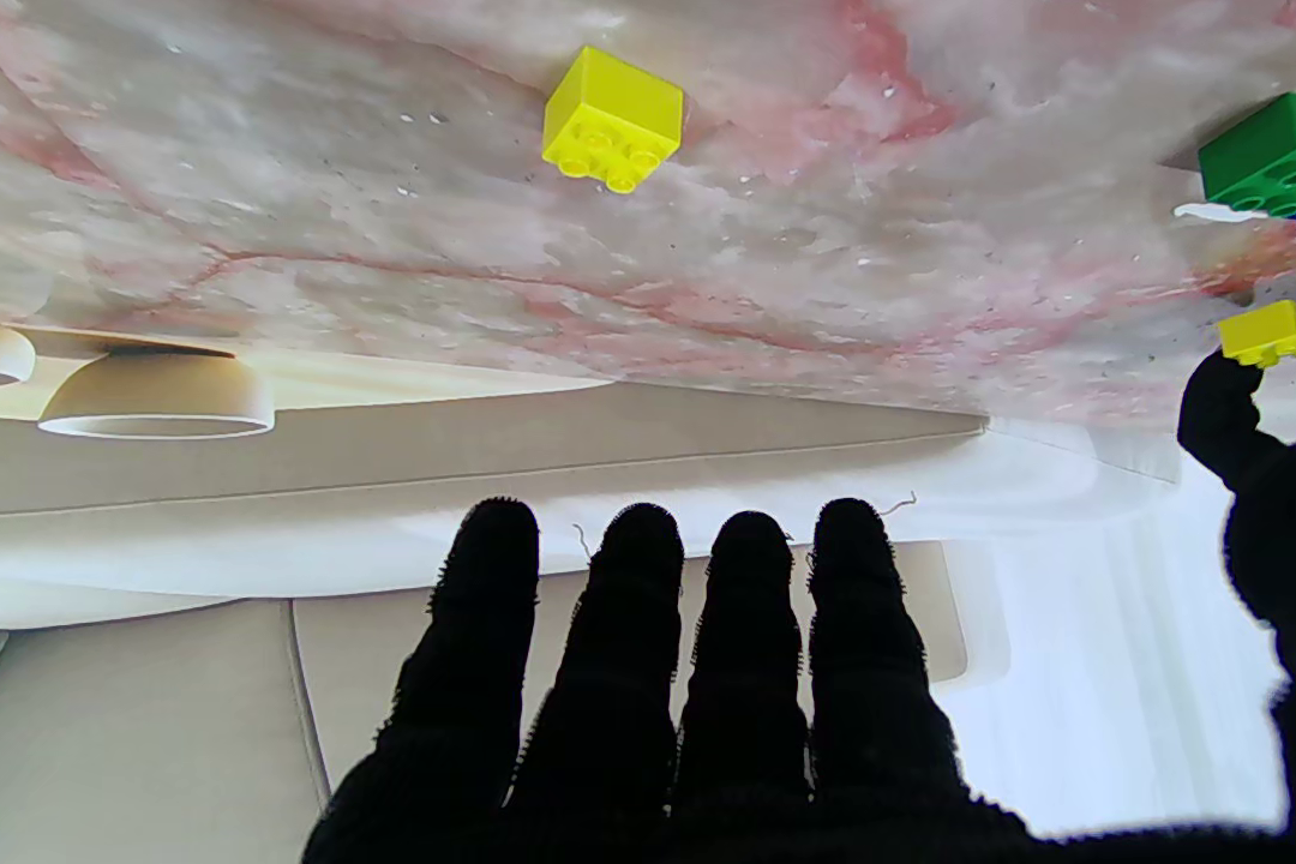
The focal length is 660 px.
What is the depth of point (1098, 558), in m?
0.687
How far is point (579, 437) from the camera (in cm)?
51.2
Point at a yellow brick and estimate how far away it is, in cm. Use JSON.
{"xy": [616, 109], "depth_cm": 18.6}
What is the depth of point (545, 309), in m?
0.380
